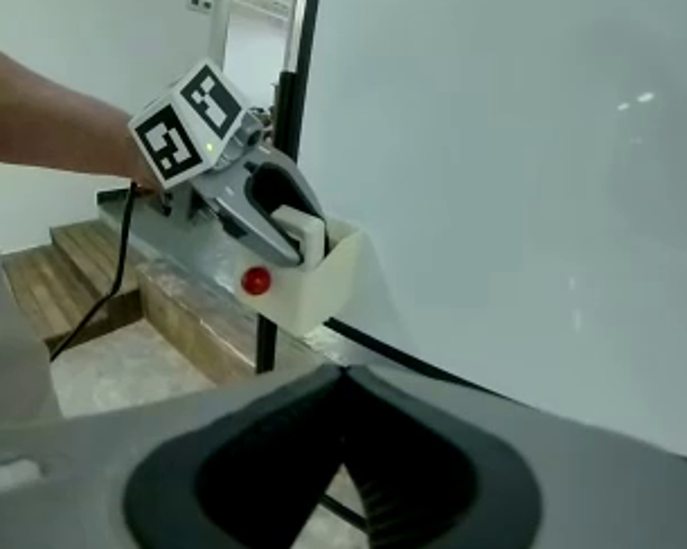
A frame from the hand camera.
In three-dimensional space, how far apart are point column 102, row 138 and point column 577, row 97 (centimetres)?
About 43.9 cm.
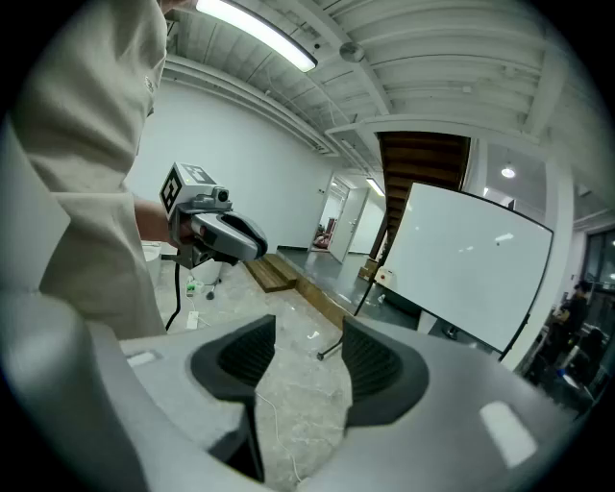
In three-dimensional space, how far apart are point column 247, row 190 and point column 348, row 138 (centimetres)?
About 199.2 cm.
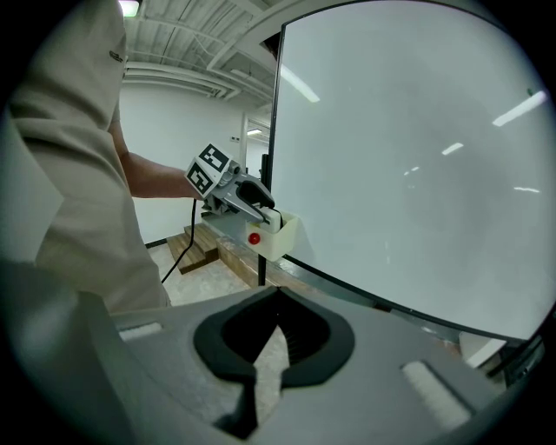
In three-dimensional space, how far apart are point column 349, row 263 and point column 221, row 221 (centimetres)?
About 214.2 cm.
